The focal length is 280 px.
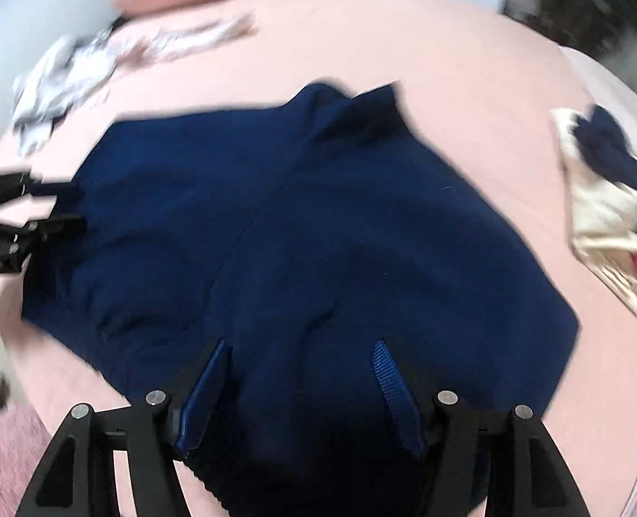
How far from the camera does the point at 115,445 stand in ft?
0.166

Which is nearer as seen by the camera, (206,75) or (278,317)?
(278,317)

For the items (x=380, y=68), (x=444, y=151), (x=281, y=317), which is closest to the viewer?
(x=281, y=317)

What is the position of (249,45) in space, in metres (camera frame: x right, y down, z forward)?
(-0.108, -0.362, 0.360)

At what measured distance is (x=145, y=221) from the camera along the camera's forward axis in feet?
0.596

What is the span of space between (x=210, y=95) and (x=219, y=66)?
0.299ft

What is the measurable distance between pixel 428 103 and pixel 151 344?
0.367 m

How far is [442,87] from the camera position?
302mm

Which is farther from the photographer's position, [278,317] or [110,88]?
[110,88]

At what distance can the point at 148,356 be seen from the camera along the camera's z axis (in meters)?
0.146

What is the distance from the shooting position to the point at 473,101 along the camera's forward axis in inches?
11.54

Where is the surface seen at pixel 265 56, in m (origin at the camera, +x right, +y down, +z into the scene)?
(-0.074, -0.305, 0.335)

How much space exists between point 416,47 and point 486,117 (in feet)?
0.680

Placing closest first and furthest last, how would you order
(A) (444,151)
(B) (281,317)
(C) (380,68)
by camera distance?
(B) (281,317) < (A) (444,151) < (C) (380,68)

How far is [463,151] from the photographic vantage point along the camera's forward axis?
245 millimetres

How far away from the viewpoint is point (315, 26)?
0.393 metres

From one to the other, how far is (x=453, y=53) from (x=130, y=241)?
0.566 m

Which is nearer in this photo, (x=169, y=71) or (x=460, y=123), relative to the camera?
(x=460, y=123)

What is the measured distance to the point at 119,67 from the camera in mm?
337

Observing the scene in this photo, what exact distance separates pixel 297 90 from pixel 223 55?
0.190m

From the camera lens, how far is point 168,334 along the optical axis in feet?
0.509

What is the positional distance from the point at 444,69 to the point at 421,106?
14.9 centimetres

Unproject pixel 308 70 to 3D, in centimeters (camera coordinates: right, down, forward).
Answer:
(-0.9, -24.9, 31.0)
